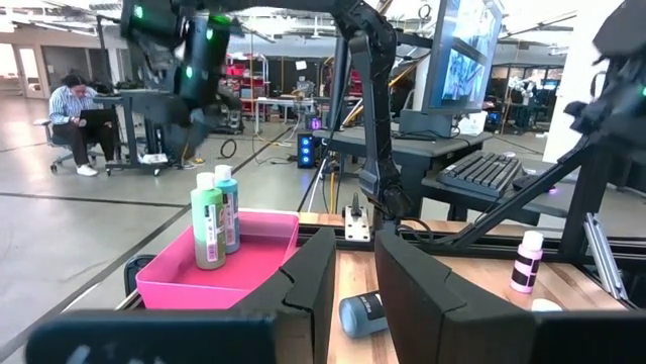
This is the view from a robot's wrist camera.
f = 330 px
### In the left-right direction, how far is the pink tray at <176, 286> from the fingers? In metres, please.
left: 0.199m

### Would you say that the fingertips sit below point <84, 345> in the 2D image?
no

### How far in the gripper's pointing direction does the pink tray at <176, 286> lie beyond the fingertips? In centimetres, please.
24.3cm

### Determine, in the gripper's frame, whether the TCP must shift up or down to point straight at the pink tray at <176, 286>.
down

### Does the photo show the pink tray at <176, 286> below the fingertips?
yes

